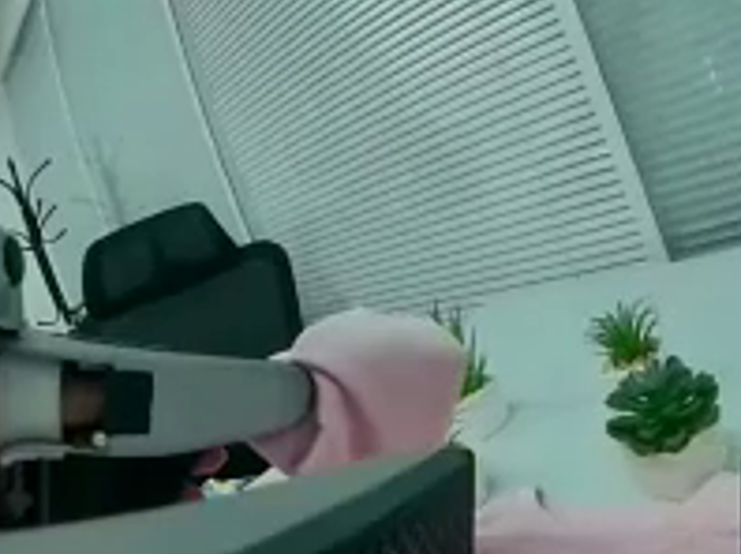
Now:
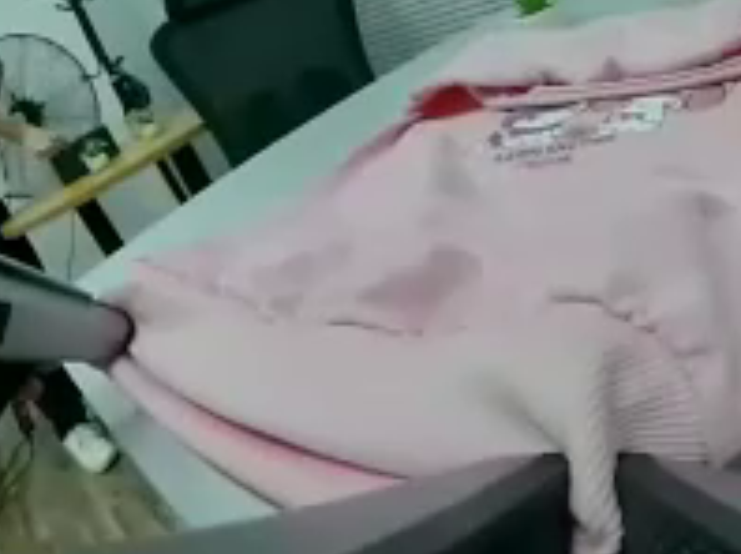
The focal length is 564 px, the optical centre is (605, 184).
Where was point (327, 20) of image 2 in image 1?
[268, 310]
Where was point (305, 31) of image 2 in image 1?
[245, 322]
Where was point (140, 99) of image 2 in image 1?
hidden
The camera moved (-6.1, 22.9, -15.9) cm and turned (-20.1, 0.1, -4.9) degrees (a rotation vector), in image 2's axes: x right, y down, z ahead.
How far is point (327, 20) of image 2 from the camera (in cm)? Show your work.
Match in image 1: (268, 310)
Lens distortion: too large to triangulate
Depth by eye ~ 132.8 cm
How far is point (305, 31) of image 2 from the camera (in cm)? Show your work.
Match in image 1: (245, 322)
Lens distortion: too large to triangulate
Depth by eye ~ 130.3 cm
